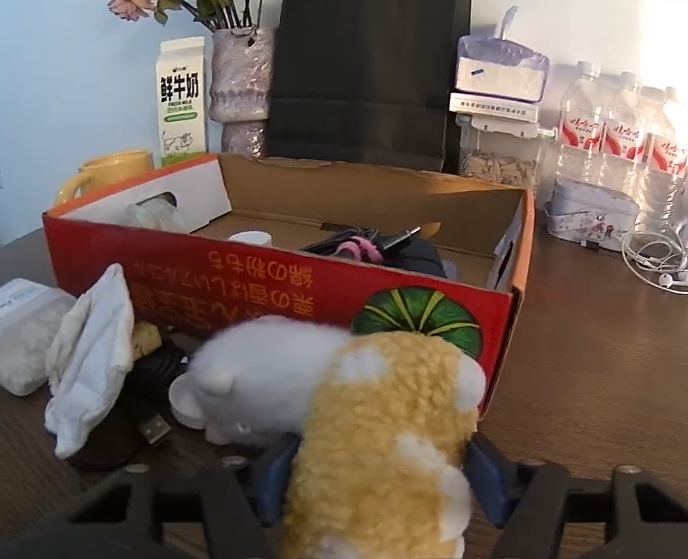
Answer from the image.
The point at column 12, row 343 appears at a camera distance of 18.8 cm.
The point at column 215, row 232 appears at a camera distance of 43.7 cm.
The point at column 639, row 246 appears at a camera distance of 44.8 cm.
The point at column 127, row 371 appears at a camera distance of 15.6 cm.
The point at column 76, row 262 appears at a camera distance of 27.4 cm.
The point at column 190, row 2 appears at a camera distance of 59.6 cm.
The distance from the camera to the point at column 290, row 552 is 9.1 cm.
